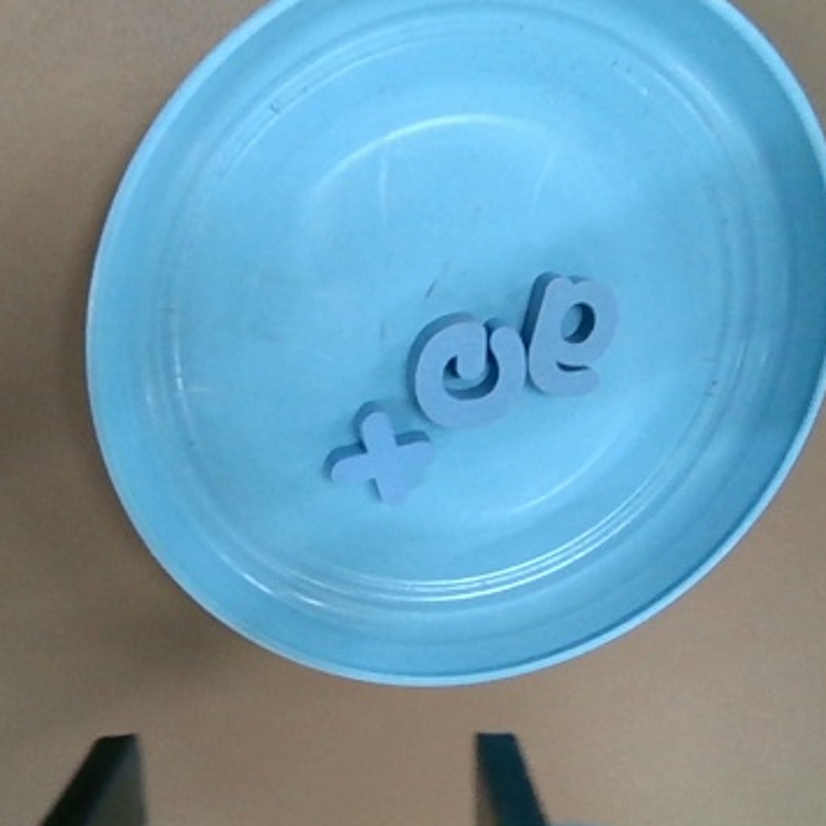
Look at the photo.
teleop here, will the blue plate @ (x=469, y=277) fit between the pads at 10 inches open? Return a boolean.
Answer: true
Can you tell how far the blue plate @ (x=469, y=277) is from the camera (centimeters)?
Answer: approx. 23.8 centimeters
